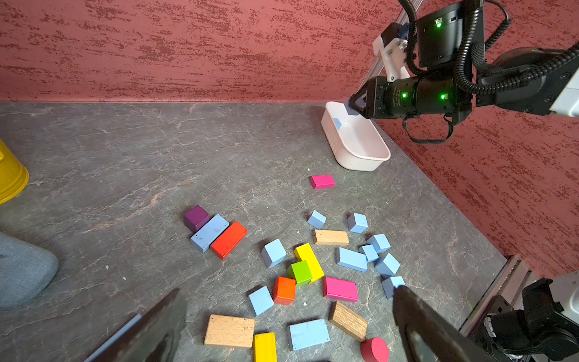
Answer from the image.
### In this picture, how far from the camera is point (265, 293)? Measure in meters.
about 0.329 meters

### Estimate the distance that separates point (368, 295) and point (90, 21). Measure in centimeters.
about 70.4 centimeters

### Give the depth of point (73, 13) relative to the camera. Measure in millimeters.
about 369 millimeters

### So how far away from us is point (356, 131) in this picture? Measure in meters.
about 0.743 meters

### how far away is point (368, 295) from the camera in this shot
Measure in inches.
about 15.7 inches

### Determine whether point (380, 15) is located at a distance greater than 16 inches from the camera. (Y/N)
Y

